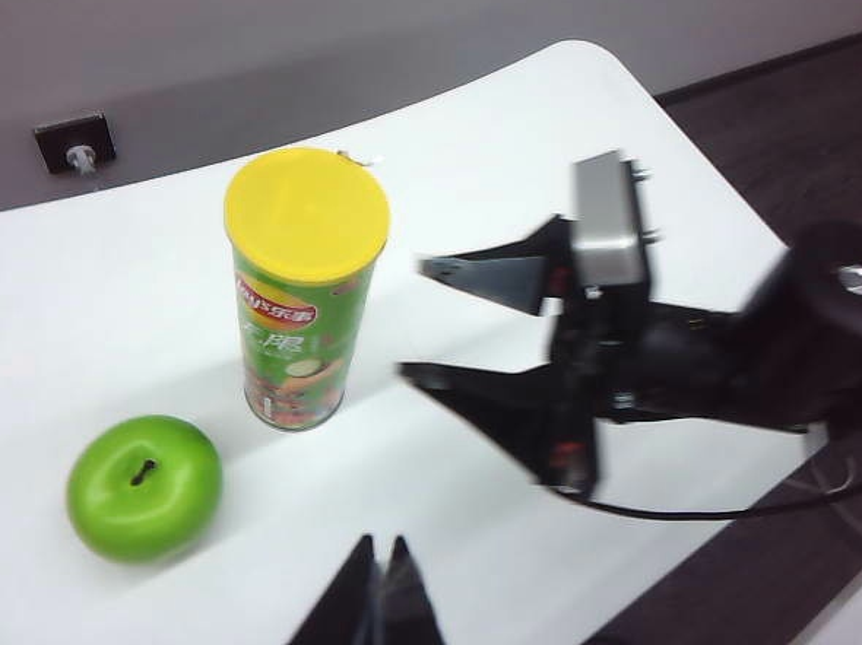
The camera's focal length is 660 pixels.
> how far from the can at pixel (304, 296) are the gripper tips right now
20.8 cm.
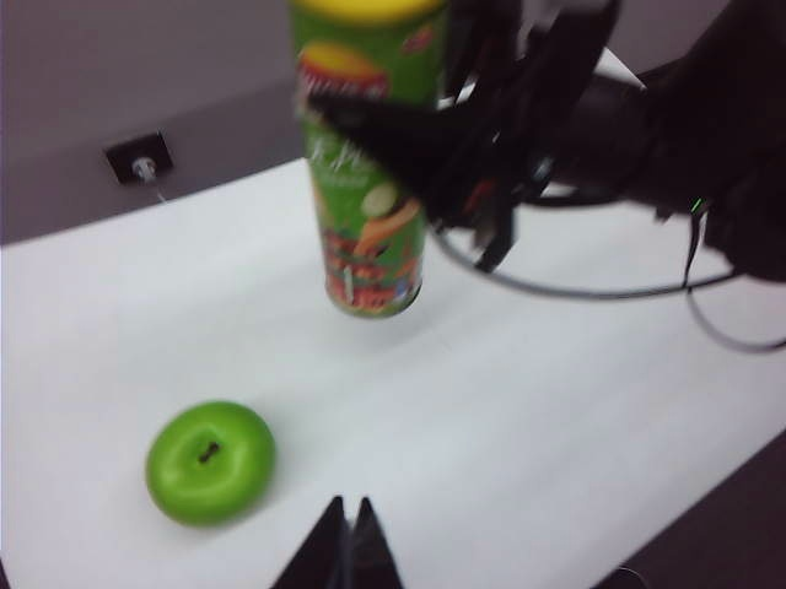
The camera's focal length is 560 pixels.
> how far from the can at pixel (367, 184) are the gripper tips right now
20.4 cm.
